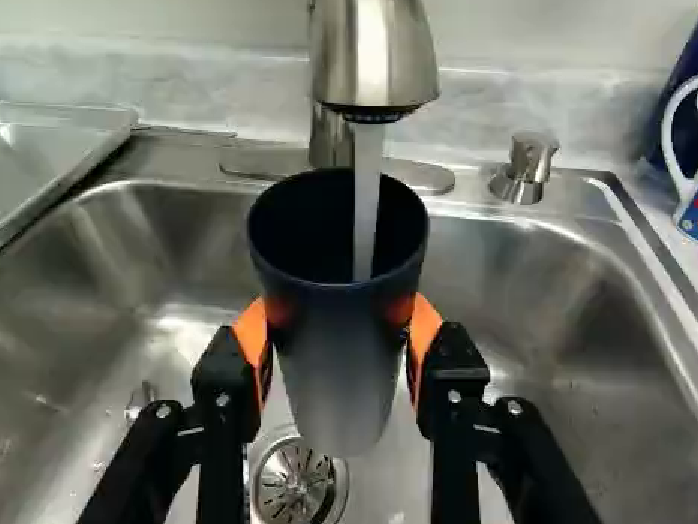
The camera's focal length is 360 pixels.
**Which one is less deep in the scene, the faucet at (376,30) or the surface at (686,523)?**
the faucet at (376,30)

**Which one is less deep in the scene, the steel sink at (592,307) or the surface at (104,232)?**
the steel sink at (592,307)

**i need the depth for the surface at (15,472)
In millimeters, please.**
327 millimeters

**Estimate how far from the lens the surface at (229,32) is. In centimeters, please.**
40.8 centimeters

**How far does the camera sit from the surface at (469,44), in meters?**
0.391 meters

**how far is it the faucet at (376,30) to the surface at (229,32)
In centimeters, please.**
37.1 centimeters

